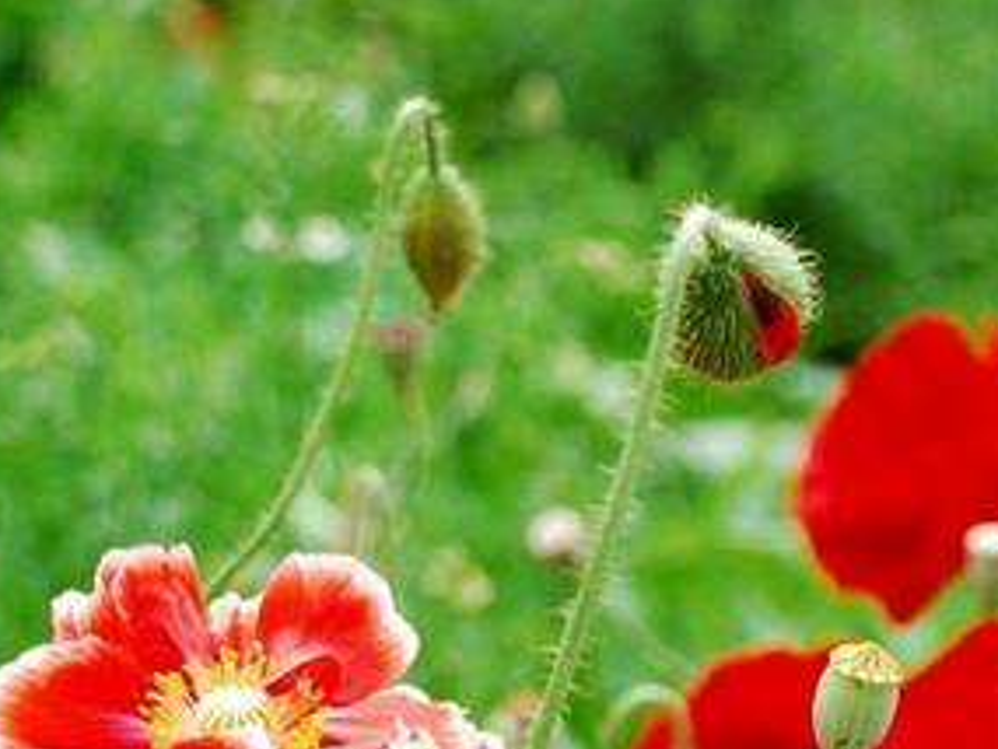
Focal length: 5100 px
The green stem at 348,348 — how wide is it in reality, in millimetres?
Roughly 3 millimetres.
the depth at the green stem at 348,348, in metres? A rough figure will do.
The green stem at 348,348 sits about 0.78 metres away.
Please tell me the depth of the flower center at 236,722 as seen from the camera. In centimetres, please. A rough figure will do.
Around 74 centimetres.
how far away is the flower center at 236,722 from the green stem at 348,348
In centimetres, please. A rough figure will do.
My estimate is 7 centimetres.
